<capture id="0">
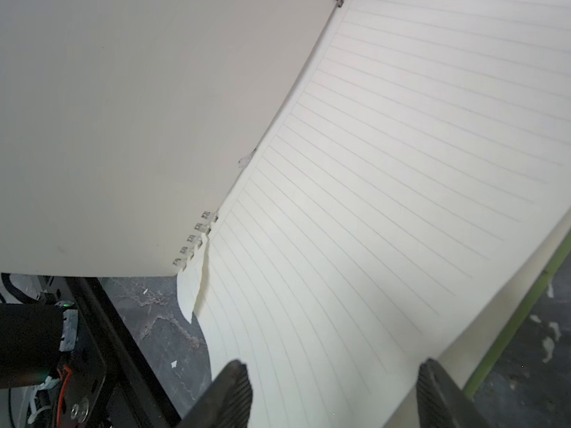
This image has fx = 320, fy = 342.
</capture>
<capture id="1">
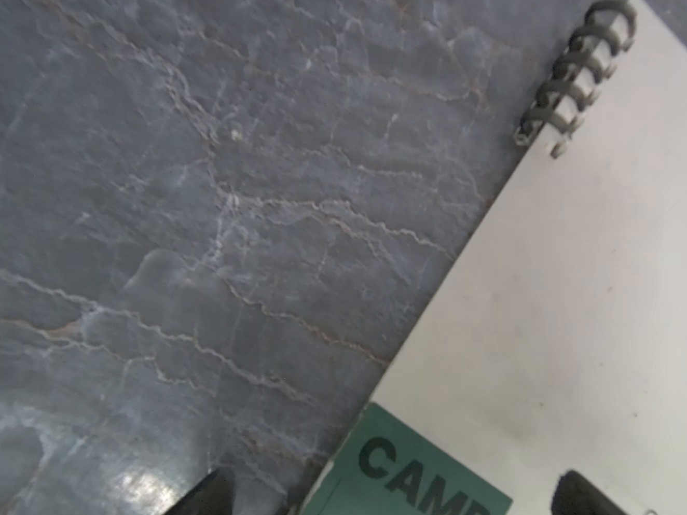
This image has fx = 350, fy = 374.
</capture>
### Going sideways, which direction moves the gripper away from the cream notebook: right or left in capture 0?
Right.

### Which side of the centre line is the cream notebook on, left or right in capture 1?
Right.

